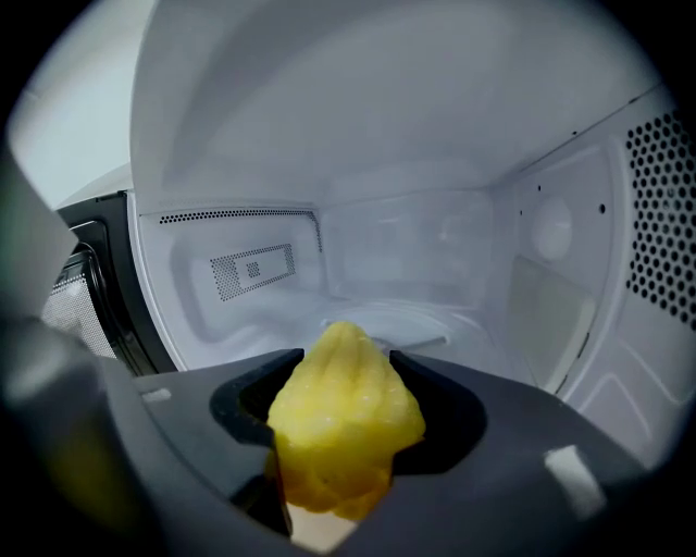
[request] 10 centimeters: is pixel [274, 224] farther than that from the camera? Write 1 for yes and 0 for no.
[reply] 1
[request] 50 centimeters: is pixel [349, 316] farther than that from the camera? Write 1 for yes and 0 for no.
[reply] 0
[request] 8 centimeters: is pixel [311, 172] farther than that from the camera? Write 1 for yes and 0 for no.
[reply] 1
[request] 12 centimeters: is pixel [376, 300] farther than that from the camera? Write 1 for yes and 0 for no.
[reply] 1
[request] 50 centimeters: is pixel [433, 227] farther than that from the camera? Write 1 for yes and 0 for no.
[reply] 0
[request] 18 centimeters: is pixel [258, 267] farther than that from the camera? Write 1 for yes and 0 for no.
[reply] 1
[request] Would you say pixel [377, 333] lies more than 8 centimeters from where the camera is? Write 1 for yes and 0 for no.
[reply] 1
